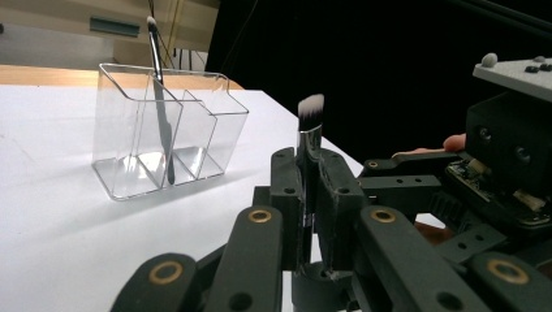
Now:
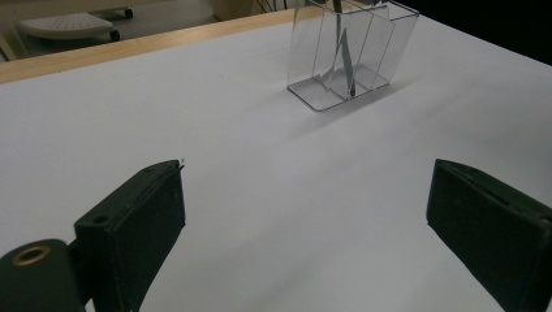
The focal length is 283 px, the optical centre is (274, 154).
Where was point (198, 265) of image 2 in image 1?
out of view
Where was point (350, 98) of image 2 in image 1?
[168, 186]
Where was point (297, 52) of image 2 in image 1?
[100, 127]
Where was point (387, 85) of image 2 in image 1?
[220, 174]
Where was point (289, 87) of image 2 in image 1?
[96, 163]
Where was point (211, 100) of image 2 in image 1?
out of view
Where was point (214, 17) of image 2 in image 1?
[112, 60]
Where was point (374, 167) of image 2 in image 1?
hidden
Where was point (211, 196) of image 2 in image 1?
out of view
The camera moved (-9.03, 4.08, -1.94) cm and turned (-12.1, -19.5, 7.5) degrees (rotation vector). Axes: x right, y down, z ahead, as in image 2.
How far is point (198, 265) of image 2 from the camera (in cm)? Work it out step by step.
In image 1: out of view, so can't triangulate
Depth by eye: about 17.6 cm
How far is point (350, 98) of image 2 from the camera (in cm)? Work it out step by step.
In image 1: (168, 186)
Lens distortion: small
Without the rotation = (168, 186) rotated by (12.1, 19.5, -7.5) degrees = (270, 132)
Shift in x = 270 - 350 = -80 px
Pixels from centre = 270 - 274 = -4 px
Depth = (focal length * move right - pixels from centre * move ahead) / shift = (283 * (-9.03) - (-4) * (-1.94)) / (-80) = (-2555.49 - 7.76) / (-80) = -2563.25 / (-80) = 32.0 cm
